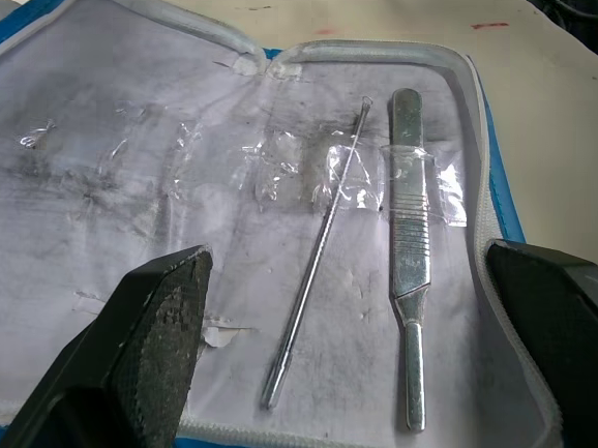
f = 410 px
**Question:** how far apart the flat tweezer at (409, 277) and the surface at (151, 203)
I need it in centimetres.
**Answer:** about 7.1 cm

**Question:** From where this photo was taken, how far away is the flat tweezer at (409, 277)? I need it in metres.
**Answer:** about 0.099 m

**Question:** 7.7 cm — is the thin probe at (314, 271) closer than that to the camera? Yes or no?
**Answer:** no

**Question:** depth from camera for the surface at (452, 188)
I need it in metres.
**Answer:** about 0.119 m

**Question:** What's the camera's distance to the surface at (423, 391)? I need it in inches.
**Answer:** about 3.2 in

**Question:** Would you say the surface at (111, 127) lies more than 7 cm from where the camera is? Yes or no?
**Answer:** yes

